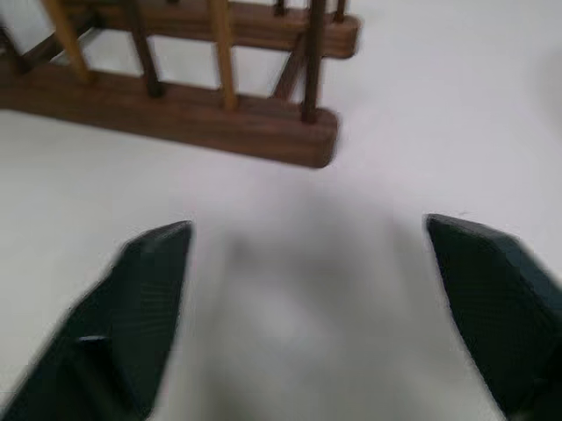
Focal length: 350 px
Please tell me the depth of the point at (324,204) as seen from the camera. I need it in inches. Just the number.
5.6

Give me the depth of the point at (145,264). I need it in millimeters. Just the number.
71

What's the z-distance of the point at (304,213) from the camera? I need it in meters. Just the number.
0.140

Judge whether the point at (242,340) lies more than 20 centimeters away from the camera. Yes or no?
no

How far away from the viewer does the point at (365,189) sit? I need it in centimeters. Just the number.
14.7

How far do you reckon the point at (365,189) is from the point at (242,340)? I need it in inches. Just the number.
3.1

